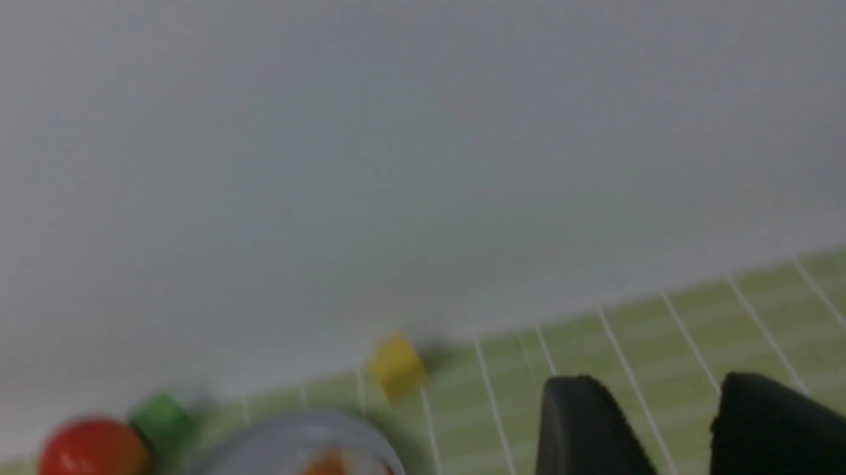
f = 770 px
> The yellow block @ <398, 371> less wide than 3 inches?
Yes.
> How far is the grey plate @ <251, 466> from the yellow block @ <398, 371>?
5.2 inches.
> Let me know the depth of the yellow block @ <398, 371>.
22.3 inches.
